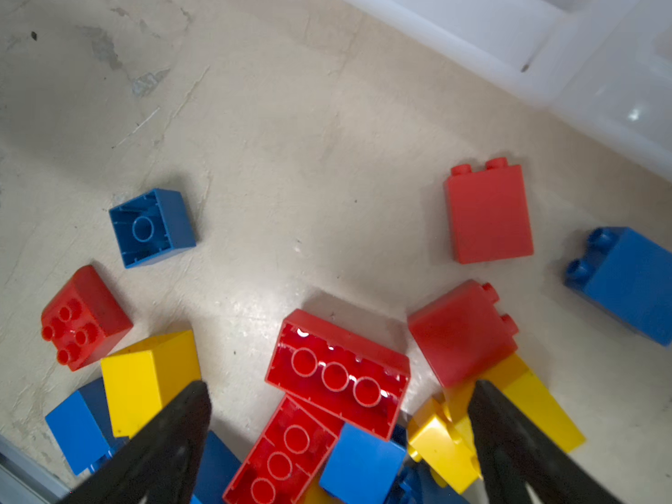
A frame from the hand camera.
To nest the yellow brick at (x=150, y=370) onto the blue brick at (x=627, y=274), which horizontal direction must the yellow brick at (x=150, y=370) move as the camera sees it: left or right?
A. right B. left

A.

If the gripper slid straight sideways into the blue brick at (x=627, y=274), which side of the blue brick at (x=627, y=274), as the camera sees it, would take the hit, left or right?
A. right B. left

B.

